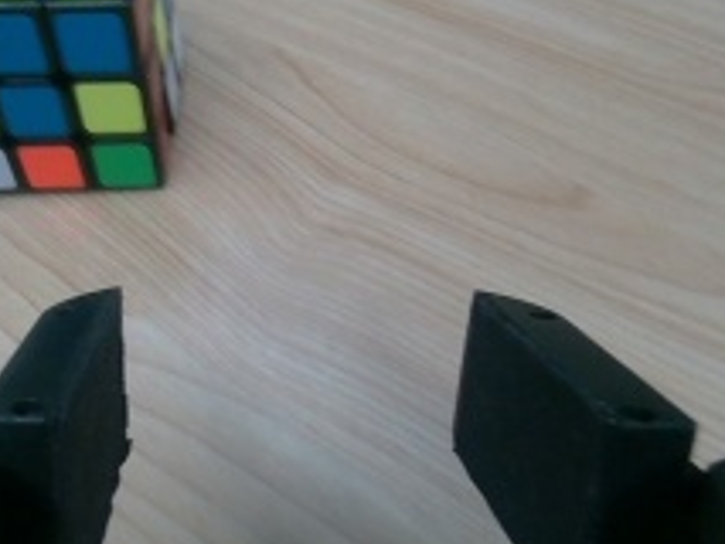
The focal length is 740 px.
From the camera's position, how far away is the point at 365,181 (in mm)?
196

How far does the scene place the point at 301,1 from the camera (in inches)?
9.53

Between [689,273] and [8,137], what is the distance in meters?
0.162

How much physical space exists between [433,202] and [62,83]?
9.4 centimetres

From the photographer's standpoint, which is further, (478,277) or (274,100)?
(274,100)

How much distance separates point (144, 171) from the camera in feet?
0.600

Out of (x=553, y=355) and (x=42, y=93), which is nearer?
(x=553, y=355)

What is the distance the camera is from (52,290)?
0.556ft

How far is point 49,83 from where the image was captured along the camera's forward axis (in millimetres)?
158

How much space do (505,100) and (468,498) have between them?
0.116 meters

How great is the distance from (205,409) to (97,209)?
6.7 cm

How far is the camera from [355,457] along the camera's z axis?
0.151 m

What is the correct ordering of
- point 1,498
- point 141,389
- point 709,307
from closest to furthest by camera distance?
1. point 1,498
2. point 141,389
3. point 709,307

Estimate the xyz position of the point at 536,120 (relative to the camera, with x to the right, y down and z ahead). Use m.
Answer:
(0.045, -0.040, 0.213)

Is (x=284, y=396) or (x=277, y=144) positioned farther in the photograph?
(x=277, y=144)

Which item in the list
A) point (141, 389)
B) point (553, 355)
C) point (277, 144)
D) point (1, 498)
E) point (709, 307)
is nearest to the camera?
point (1, 498)

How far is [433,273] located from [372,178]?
0.033 meters

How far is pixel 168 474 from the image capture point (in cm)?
14.5

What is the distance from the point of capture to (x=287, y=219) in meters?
0.187

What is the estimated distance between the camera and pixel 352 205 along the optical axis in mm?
191

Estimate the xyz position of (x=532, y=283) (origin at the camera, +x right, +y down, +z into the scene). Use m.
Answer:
(0.038, 0.003, 0.180)

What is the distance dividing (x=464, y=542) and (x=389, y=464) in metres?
0.020

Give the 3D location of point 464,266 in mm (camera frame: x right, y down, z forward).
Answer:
(23, -1, 181)
